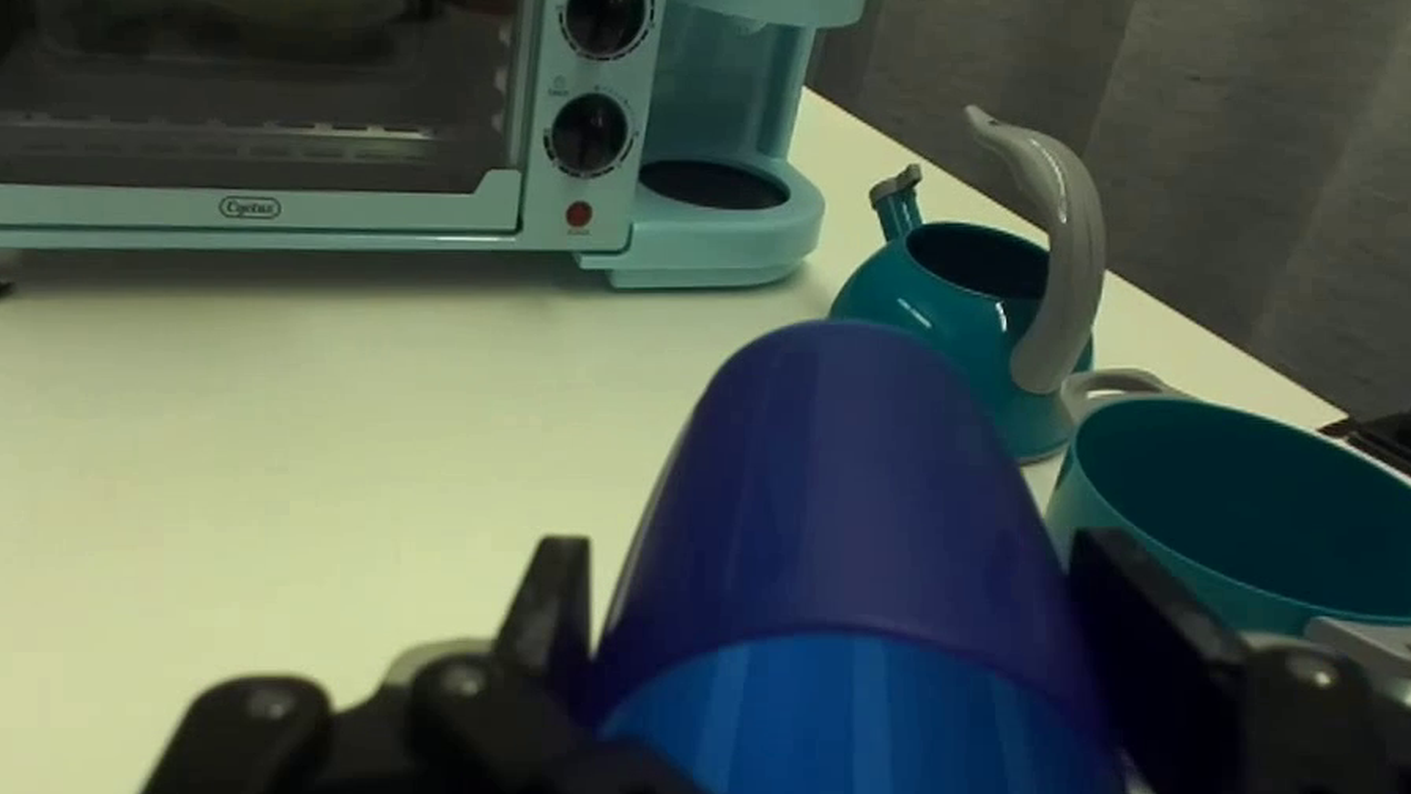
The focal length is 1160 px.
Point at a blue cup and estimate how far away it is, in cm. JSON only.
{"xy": [844, 486], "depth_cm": 14.9}
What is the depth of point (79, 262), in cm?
52.8
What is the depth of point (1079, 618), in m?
0.154
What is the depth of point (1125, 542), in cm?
15.5
